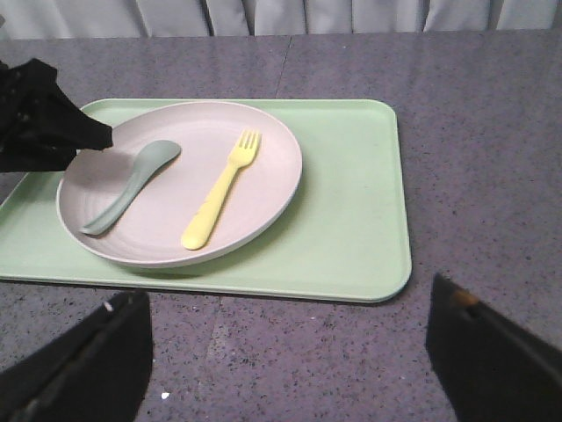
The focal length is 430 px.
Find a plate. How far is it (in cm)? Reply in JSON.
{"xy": [205, 127], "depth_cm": 48.8}
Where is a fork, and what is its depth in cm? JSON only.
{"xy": [196, 235], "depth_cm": 37.2}
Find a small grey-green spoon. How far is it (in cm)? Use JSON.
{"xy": [159, 153], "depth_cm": 45.1}
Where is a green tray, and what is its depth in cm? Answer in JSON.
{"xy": [338, 245], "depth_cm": 36.3}
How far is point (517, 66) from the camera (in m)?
0.55
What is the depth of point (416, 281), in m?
0.33
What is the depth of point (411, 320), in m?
0.31
